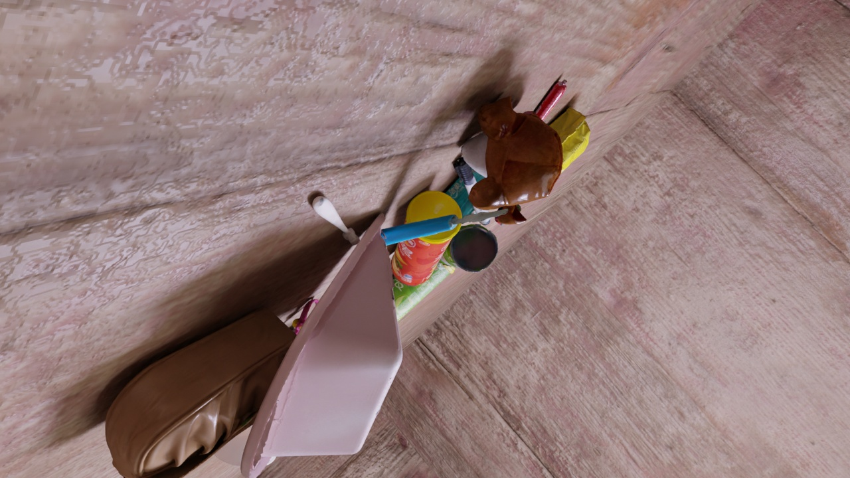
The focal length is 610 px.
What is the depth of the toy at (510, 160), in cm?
71.1
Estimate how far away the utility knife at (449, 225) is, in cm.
69.3
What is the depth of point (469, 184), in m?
0.82
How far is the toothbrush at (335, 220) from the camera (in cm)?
60.2
